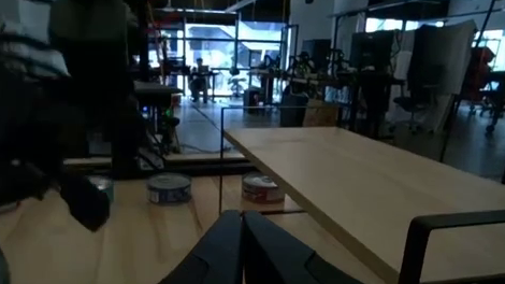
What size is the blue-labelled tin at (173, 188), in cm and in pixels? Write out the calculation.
Physical span: about 7.6 cm
Edge pixels: (147, 188), (190, 188)
Span in pixels = 190 - 147 = 43 px
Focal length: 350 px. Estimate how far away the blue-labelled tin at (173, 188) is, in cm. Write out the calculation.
Distance = focal length * physical span / span in pixels = 350 * 7.6 / 43 = 61.9 cm
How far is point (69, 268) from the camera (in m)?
0.42
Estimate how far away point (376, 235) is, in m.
0.22
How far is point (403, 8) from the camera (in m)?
4.01
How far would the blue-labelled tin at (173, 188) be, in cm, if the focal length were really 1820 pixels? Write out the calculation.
Distance = focal length * physical span / span in pixels = 1820 * 7.6 / 43 = 321.7 cm
